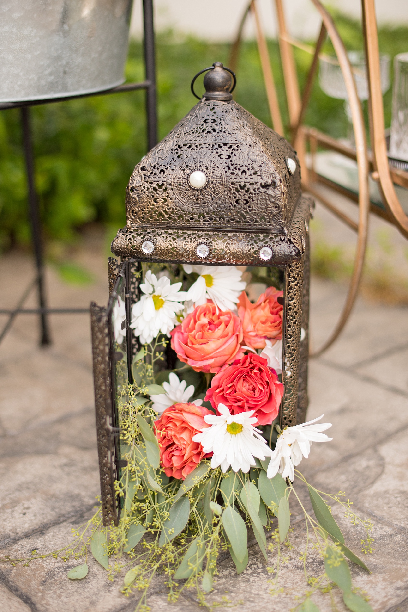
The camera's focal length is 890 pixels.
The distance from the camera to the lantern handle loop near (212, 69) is 35 inches.
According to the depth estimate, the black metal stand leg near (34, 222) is 52 inches from the camera.
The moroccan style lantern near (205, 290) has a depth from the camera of 35 inches.
